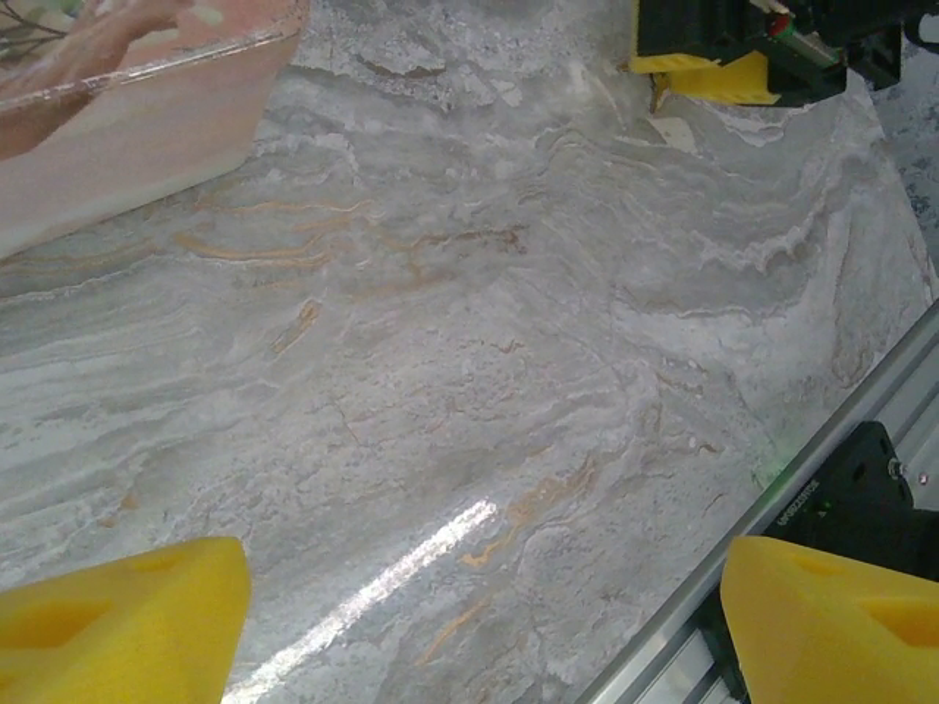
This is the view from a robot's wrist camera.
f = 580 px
How far would my fingertips travel in a straight line to get to the pink box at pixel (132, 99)?
Options: 0.120 meters | 0.241 meters
0.120 meters
